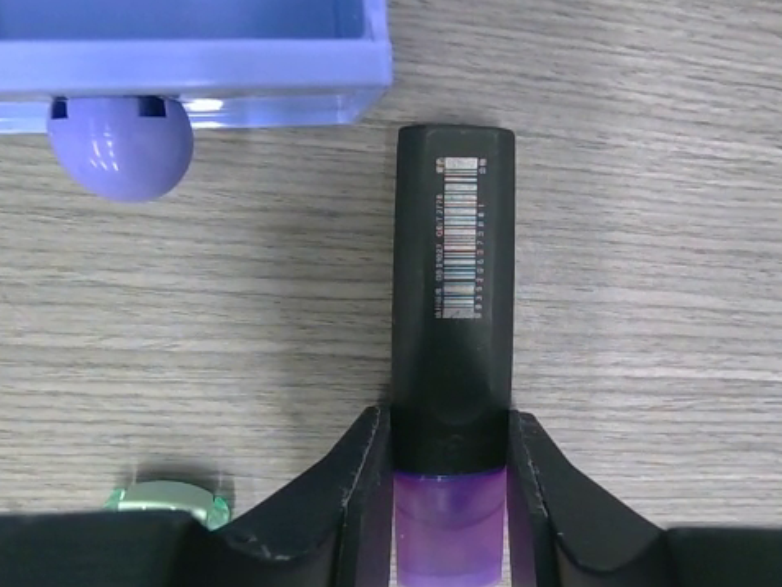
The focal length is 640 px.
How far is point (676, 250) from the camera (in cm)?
15.3
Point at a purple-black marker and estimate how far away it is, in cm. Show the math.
Position in the image: (454, 194)
Edge pixels: (392, 359), (510, 361)
Span in pixels = sqrt((510 - 392)^2 + (361 - 359)^2) = 118 px
Physical span ≈ 2.5 cm
Distance = focal length * physical span / span in pixels = 640 * 2.5 / 118 = 13.6 cm
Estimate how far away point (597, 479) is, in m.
0.168
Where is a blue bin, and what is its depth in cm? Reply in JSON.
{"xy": [138, 43], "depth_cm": 5.9}
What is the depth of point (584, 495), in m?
0.094
